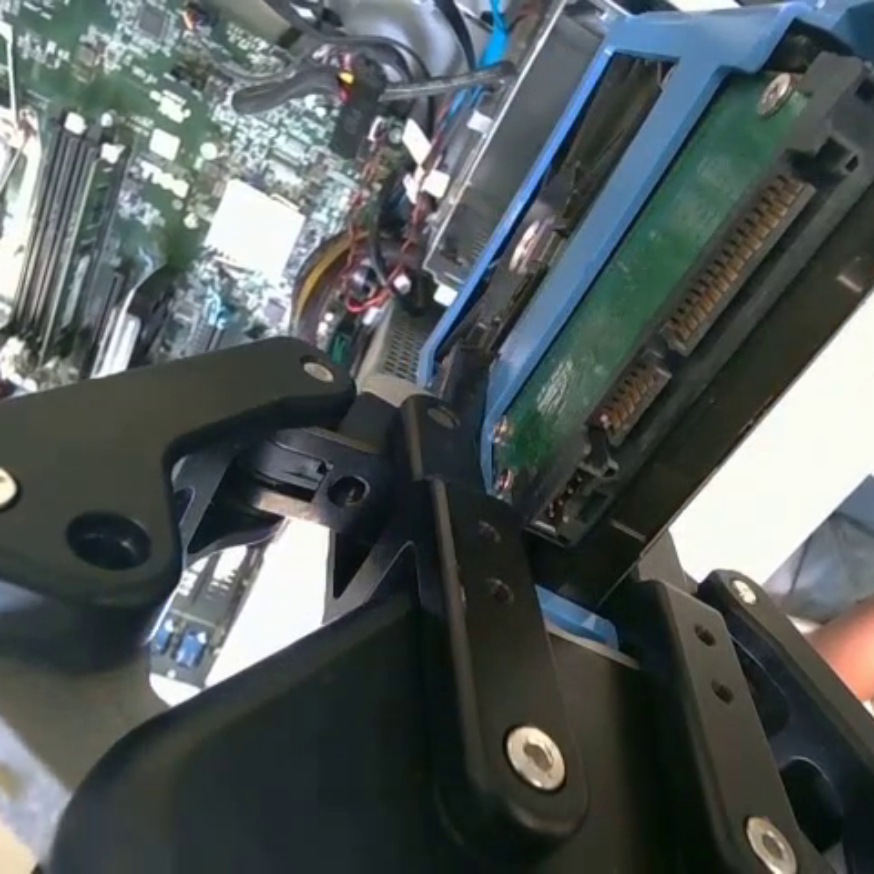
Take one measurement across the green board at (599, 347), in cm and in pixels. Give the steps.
Physical size ≈ 6.1 cm
Edges: (514, 475), (756, 112)
Size in the image = sqrt((756 - 514)^2 + (475 - 112)^2) = 436 px
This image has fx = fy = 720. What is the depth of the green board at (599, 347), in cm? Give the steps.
Depth = focal length * physical size / size in the image = 720 * 6.1 / 436 = 10.1 cm
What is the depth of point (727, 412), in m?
0.096
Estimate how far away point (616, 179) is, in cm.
12.0
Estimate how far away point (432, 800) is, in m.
0.065
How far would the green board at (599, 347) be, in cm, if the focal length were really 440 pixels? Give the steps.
Depth = focal length * physical size / size in the image = 440 * 6.1 / 436 = 6.2 cm
